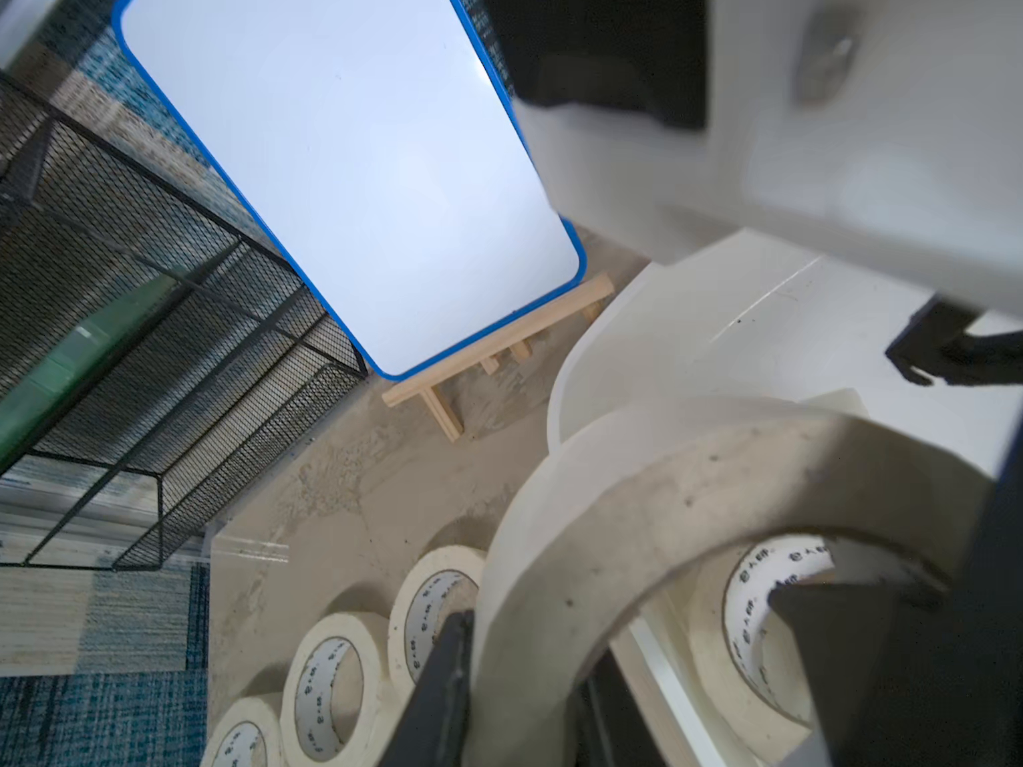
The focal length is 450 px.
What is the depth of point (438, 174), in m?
0.308
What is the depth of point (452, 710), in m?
0.068
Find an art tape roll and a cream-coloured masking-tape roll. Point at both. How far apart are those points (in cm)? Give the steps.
Art tape roll: pixel (442, 582), depth ≈ 36.8 cm
Cream-coloured masking-tape roll: pixel (241, 766), depth ≈ 38.6 cm
Gap across the image ≈ 23.5 cm
Depth gap = 38.6 - 36.8 = 1.8 cm
Straight-line distance = sqrt(gap across the image^2 + depth gap^2) = sqrt(23.5^2 + 1.8^2) = 23.6 cm
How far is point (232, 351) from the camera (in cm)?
49.4
